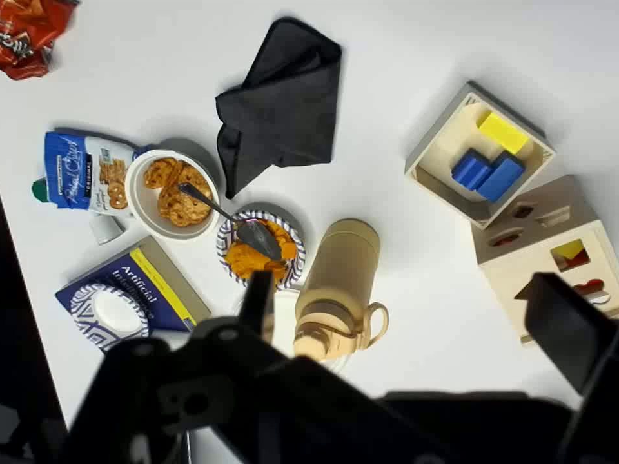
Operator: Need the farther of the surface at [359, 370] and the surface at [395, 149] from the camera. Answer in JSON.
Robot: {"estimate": "surface at [359, 370]"}
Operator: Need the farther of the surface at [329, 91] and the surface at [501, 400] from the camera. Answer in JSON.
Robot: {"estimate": "surface at [329, 91]"}
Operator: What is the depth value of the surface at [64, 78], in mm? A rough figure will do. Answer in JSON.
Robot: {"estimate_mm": 734}
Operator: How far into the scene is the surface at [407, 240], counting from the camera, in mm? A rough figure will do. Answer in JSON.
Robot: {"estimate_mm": 737}
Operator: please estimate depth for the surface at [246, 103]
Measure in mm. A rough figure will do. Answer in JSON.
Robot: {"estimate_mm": 658}
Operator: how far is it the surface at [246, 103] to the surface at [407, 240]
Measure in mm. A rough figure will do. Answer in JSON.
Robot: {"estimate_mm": 317}
